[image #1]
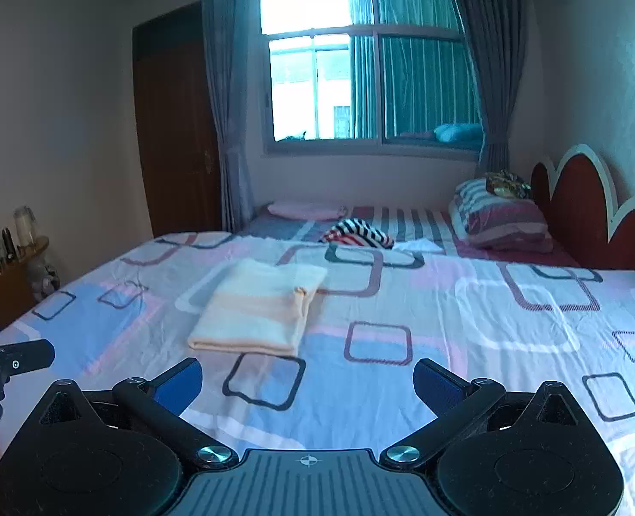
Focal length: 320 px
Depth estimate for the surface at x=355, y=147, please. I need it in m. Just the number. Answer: 2.22
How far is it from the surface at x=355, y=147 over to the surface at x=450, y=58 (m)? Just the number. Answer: 1.05
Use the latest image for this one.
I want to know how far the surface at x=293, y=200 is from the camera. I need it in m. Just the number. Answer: 2.36
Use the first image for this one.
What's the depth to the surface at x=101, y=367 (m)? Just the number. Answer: 0.41
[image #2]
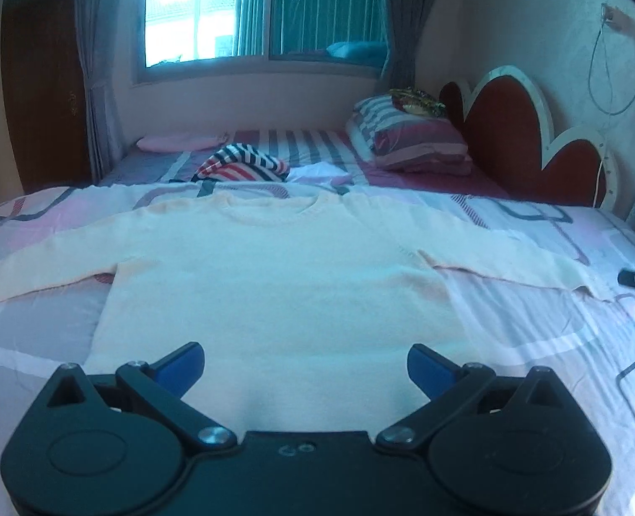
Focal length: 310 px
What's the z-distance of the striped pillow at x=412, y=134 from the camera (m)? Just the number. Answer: 1.31
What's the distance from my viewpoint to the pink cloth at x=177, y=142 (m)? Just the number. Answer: 1.54
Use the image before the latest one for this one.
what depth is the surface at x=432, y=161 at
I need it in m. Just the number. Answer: 2.11
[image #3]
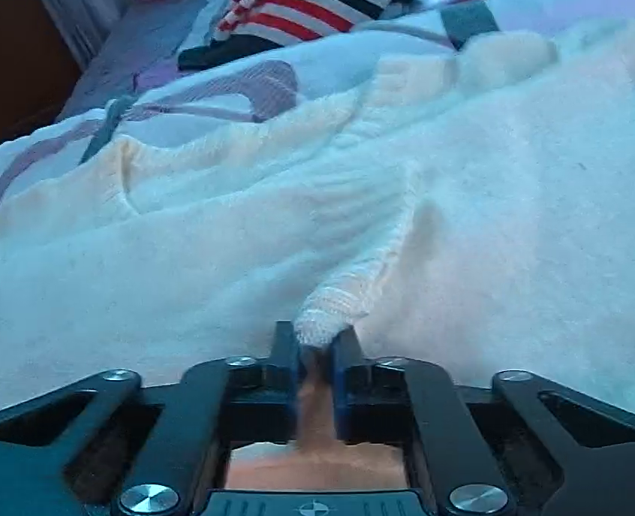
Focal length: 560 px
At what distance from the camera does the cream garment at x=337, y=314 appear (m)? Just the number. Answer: 0.15
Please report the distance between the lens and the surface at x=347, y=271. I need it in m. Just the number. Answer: 0.16
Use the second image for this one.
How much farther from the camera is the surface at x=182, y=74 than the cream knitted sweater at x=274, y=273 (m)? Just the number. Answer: 1.24
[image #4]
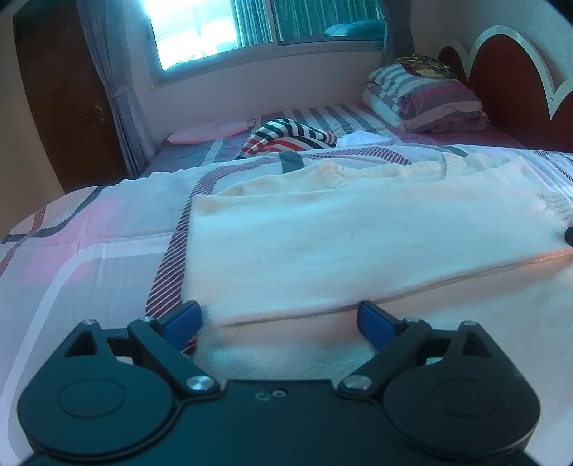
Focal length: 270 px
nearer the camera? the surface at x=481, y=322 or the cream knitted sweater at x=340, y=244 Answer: surface at x=481, y=322
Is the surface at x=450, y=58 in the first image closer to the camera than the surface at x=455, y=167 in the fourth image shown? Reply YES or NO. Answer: NO
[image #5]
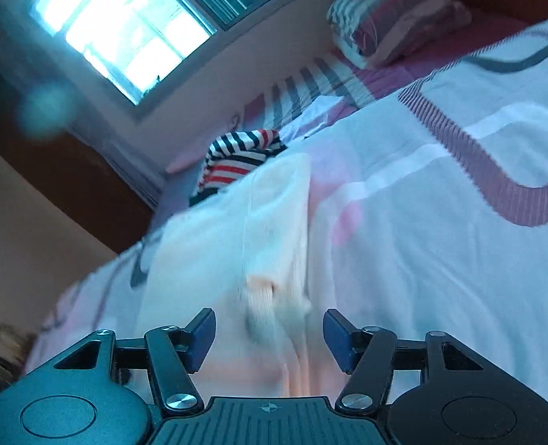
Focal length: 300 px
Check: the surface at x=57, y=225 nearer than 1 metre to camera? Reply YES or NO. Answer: NO
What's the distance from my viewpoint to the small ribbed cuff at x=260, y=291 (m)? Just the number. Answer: 0.18
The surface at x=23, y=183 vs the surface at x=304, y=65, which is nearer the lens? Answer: surface at x=304, y=65
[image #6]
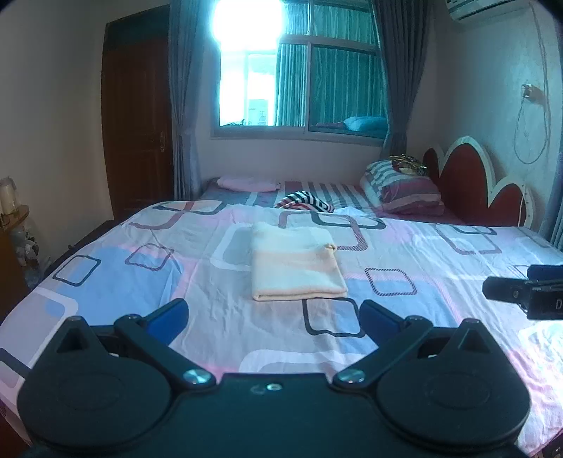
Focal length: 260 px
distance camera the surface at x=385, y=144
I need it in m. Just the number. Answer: 2.14
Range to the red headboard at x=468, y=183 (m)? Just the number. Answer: 1.47
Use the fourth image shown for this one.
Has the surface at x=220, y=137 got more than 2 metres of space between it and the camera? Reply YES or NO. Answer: NO
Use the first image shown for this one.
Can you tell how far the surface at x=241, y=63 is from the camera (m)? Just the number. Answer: 2.02
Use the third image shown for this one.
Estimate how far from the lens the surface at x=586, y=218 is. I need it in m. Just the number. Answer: 0.16
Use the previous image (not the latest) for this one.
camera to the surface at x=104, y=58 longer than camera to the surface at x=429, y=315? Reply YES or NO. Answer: YES
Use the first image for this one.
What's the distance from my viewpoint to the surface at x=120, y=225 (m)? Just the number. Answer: 2.51
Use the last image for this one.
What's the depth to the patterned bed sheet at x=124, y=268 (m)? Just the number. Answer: 0.52
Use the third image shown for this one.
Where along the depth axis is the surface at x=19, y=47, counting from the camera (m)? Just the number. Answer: 1.94
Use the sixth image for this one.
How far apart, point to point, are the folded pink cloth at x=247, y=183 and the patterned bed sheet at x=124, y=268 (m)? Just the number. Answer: 1.70
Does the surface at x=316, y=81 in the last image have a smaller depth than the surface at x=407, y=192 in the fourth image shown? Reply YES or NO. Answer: NO
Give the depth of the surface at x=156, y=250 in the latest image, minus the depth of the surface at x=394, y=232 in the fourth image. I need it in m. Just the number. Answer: 0.42
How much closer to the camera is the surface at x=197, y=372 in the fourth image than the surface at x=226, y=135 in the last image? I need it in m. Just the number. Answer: 2.17
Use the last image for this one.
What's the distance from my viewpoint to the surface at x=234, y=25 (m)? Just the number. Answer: 1.84
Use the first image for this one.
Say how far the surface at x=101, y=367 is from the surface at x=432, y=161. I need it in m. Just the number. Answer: 2.24
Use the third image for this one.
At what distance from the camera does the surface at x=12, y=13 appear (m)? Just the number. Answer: 1.82
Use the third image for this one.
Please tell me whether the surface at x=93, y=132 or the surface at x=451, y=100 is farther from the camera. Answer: surface at x=93, y=132
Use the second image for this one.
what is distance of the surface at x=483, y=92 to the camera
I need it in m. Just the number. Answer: 1.34
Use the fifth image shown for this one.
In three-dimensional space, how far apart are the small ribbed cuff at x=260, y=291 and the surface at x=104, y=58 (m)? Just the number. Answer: 2.29
